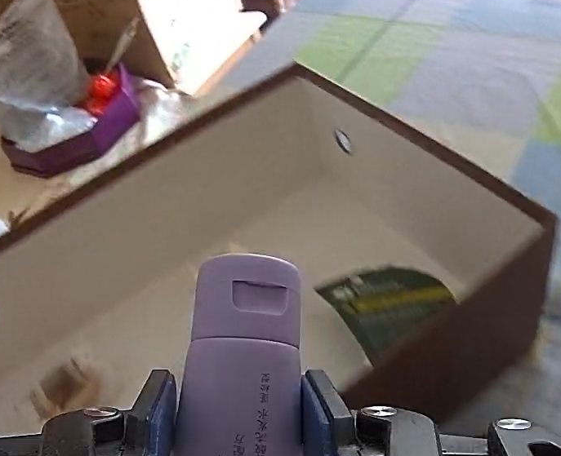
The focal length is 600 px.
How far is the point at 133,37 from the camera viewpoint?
1286 millimetres

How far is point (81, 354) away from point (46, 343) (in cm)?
6.8

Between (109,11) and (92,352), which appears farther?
(109,11)

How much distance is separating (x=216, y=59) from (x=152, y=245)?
3.570 ft

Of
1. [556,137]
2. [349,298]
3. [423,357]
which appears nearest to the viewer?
[423,357]

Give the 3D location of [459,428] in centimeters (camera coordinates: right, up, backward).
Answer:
(11.2, -12.4, -35.3)

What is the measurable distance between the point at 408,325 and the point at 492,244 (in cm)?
7.5

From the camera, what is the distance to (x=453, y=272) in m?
0.431

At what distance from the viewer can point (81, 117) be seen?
1173mm

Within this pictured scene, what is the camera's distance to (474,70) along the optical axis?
0.603 metres

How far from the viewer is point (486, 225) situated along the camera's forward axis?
0.361 m

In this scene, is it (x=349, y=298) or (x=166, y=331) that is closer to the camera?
(x=349, y=298)

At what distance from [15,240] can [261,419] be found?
1.094ft

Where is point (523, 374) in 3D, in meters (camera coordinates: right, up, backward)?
(0.159, -0.094, -0.367)

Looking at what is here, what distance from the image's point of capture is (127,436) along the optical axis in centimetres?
9.9

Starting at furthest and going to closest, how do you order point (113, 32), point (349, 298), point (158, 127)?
point (113, 32), point (158, 127), point (349, 298)

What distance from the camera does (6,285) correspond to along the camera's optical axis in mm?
413

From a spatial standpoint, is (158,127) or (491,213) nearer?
(491,213)

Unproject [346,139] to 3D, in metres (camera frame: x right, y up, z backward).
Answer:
(0.052, 0.068, -0.470)

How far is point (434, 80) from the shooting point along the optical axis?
60.6 centimetres

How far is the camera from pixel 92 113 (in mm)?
1187

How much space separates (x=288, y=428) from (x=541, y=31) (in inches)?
25.36

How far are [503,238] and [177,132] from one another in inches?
9.38
